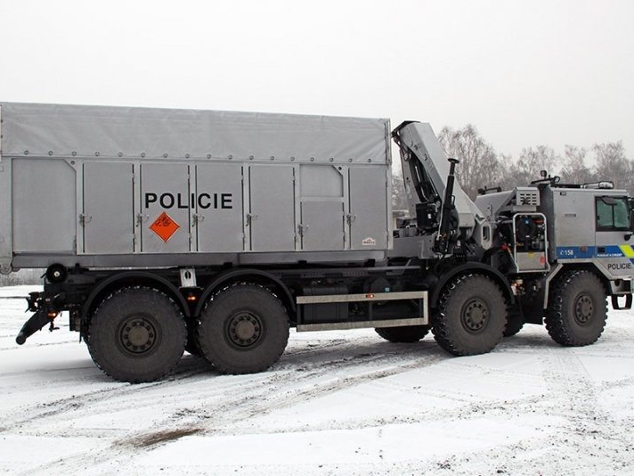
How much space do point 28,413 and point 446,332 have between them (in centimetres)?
594

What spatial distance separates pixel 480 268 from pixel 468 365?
1.65 m

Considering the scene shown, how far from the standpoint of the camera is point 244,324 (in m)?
8.61

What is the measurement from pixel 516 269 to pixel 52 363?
7.71 metres

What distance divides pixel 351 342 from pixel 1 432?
7.02 m

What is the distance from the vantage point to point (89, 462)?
5173 millimetres

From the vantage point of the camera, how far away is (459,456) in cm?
520

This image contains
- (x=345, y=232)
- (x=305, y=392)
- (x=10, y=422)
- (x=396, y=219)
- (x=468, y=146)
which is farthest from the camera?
(x=468, y=146)

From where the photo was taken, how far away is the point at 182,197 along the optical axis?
8.56m

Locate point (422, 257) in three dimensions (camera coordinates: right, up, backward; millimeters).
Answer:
(1721, -312, -10222)

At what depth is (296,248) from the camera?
29.5 ft

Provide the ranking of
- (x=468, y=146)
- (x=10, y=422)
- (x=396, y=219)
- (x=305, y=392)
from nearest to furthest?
(x=10, y=422) → (x=305, y=392) → (x=396, y=219) → (x=468, y=146)

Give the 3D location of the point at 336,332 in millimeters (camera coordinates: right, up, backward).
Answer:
(421, -2063, -13764)

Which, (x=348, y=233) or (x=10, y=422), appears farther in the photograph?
(x=348, y=233)

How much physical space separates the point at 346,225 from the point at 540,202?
13.1ft

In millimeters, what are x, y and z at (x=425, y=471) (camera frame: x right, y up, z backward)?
(841, -1810, -4873)

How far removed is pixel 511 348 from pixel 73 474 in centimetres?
782

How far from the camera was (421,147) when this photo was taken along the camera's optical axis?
10.5 meters

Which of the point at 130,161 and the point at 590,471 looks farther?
the point at 130,161

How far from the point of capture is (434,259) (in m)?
10.2

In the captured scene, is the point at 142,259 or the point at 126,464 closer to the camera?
the point at 126,464

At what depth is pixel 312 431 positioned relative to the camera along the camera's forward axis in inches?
235

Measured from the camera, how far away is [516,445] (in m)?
5.46
